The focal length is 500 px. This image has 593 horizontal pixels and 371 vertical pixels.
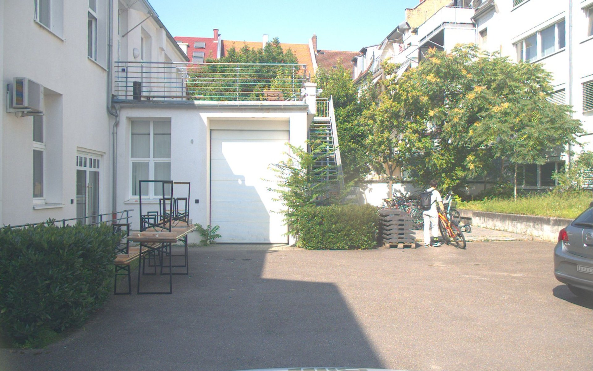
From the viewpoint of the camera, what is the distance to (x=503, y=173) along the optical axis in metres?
22.5

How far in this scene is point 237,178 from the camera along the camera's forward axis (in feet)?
50.7

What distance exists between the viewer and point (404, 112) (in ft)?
77.2

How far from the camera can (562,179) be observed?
18354 millimetres

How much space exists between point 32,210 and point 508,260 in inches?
400

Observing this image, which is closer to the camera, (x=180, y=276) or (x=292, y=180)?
(x=180, y=276)

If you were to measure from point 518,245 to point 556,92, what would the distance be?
1223 cm

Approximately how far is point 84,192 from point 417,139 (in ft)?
47.1

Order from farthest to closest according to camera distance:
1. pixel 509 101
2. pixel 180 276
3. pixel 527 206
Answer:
1. pixel 509 101
2. pixel 527 206
3. pixel 180 276

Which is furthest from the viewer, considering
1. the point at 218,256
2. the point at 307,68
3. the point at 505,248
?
the point at 307,68

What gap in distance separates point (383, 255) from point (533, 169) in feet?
61.7

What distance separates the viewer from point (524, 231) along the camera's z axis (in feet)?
52.9

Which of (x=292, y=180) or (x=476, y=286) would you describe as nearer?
(x=476, y=286)

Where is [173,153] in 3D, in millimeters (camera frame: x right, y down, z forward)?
(-3763, -811, 14645)

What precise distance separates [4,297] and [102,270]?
3.64 feet

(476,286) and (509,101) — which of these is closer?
(476,286)

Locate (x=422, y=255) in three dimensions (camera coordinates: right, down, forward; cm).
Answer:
(297, 168, 1215)

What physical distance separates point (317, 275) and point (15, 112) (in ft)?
20.4

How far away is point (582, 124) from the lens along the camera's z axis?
21.3 metres

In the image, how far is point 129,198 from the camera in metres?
14.9

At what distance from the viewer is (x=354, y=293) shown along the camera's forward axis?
7245 millimetres

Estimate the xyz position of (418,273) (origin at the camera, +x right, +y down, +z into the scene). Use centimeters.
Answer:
(221, 163, 940)

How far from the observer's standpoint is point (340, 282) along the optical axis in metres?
8.17
